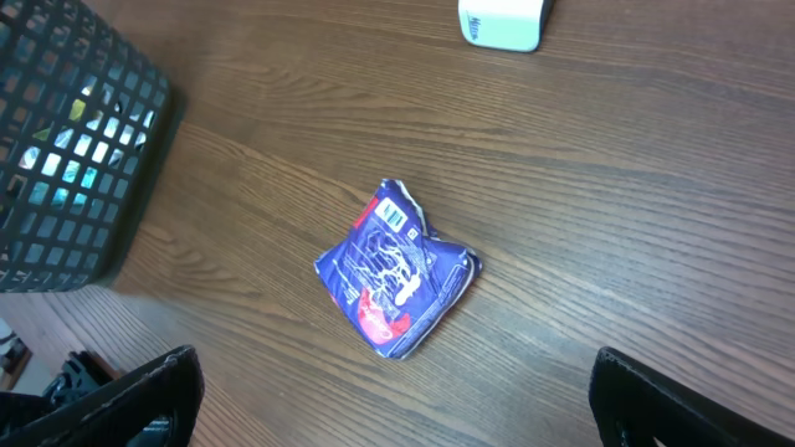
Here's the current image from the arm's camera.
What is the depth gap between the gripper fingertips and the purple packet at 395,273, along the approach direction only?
24.2cm
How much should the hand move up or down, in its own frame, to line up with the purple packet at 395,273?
12.4cm down
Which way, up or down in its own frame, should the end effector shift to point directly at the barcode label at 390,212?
down
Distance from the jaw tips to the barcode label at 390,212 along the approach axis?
28.4cm
